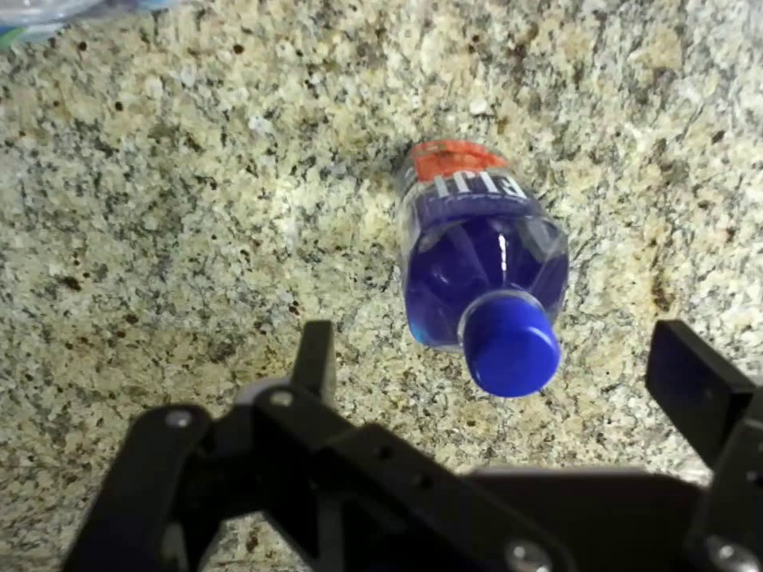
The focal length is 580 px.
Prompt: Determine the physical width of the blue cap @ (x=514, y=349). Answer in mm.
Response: 29

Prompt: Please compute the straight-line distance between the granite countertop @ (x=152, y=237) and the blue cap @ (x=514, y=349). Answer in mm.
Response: 257

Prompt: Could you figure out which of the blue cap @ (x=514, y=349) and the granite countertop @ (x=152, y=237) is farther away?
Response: granite countertop

